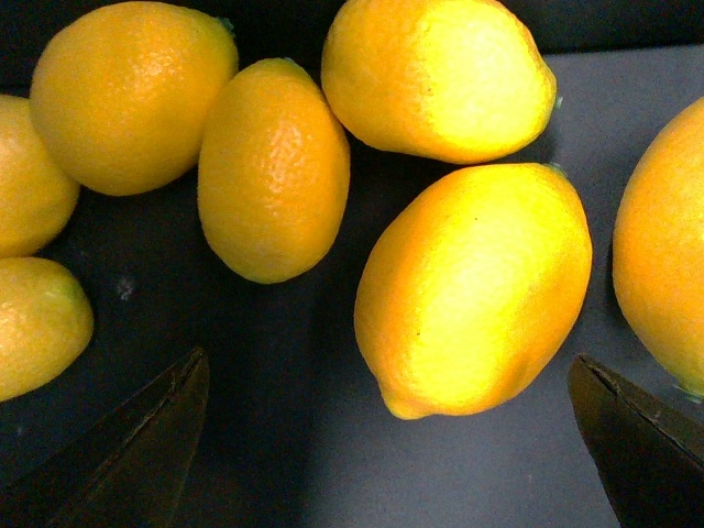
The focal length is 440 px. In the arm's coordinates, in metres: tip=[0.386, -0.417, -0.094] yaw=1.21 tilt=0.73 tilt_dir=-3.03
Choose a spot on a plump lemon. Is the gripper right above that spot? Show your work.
Plump lemon: at (472, 287)
Going straight down, the gripper lands at: (410, 360)
Error right in the picture ≈ 0.017 m
Error up in the picture ≈ 0.020 m
Picture right, in the arm's axes = (cos(yaw), sin(yaw)) = (cos(1.21), sin(1.21)) = (0.353, 0.936)
Picture up, in the arm's axes = (-sin(yaw), cos(yaw)) = (-0.936, 0.353)
Move = error right · picture right + error up · picture up = 0.017 · (0.353, 0.936) + 0.020 · (-0.936, 0.353) = (-0.013, 0.023) m
New position = tip + move = (0.386, -0.417) + (-0.013, 0.023) = (0.373, -0.394) m
Distance to move = √((-0.013)² + 0.023²) = 0.026 m
Lined up (within 0.02 m)? 0.026 ≥ 0.02, so no
